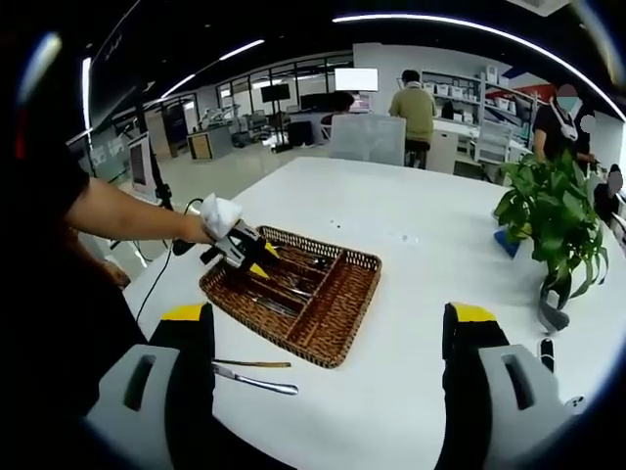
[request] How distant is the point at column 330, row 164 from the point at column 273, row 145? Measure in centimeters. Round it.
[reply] Straight line: 391 cm.
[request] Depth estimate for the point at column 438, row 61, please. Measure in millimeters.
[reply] Close to 3127 mm.
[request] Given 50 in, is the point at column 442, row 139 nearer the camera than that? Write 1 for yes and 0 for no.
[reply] 0
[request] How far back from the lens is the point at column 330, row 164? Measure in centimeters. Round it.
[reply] The depth is 110 cm.
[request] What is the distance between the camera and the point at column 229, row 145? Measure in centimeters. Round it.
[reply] Maybe 470 cm.
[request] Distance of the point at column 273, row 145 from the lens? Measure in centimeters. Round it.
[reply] 453 cm or so.
